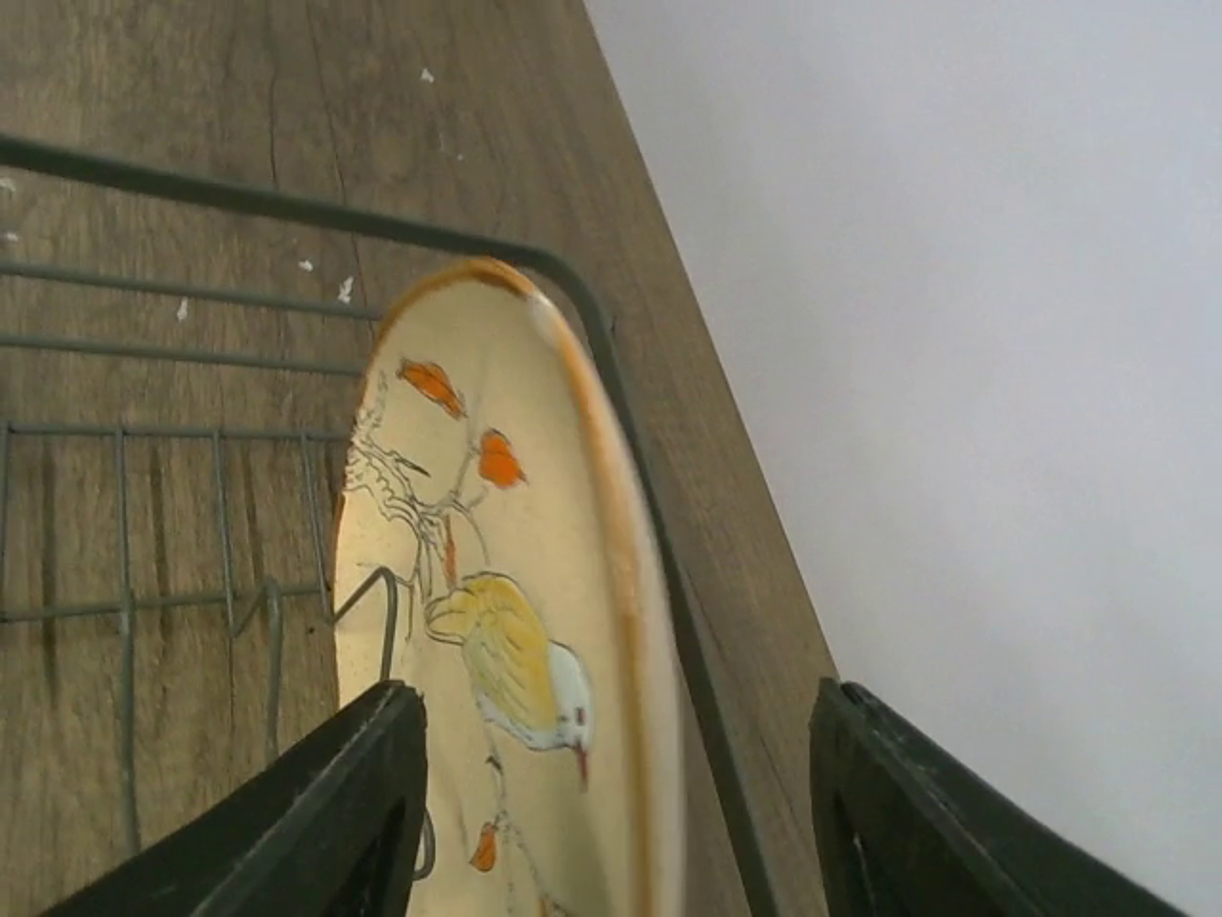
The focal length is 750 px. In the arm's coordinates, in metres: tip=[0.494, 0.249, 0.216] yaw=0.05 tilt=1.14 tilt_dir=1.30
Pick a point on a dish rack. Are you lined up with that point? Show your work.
Dish rack: at (79, 167)
Spot straight below the gripper: (255, 858)
Gap right in the image: about -0.103 m
Gap up in the image: about 0.132 m
Image right, in the arm's axes = (cos(yaw), sin(yaw)) = (cos(0.05), sin(0.05)) = (0.999, 0.050)
Image up, in the arm's axes = (-sin(yaw), cos(yaw)) = (-0.050, 0.999)
Move = gap right * image right + gap up * image up = -0.103 * (0.999, 0.050) + 0.132 * (-0.050, 0.999) = (-0.109, 0.127) m
Target = tip + move = (0.494, 0.249) + (-0.109, 0.127) = (0.385, 0.376) m
Distance to move = sqrt((-0.109)^2 + 0.127^2) = 0.167 m
Lined up (within 0.02 m)? 0.167 >= 0.02, so no
